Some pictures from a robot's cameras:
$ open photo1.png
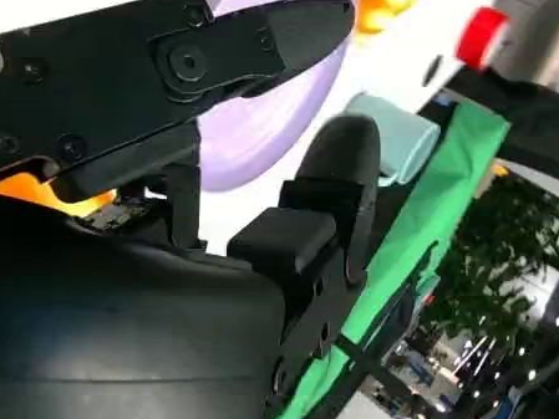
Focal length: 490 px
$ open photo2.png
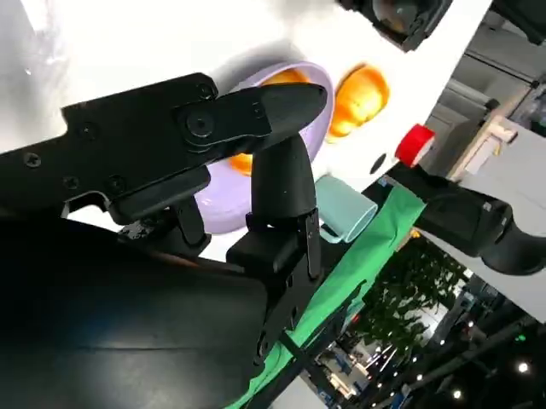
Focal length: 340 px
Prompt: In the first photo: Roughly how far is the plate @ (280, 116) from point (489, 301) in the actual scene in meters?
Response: Estimated: 4.47 m.

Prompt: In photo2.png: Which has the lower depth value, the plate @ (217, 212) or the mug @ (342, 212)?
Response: I'd say the plate.

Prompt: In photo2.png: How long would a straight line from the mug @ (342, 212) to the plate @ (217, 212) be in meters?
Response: Straight line: 0.23 m.

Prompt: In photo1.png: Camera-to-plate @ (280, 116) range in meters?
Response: It's about 0.42 m away.

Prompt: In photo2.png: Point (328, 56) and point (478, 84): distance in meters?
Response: Around 2.21 m.

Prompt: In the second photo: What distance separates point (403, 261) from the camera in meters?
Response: It's about 4.15 m away.

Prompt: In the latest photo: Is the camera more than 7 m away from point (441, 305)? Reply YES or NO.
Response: NO

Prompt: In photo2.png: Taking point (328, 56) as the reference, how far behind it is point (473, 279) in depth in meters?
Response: It's 4.02 m farther away.

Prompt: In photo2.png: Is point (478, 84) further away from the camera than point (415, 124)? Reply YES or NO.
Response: YES

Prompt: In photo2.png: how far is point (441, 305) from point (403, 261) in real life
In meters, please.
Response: approx 0.79 m

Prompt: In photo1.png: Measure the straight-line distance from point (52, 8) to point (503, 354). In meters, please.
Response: approx 5.15 m

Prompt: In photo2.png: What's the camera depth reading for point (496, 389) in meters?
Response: Approximately 4.36 m.

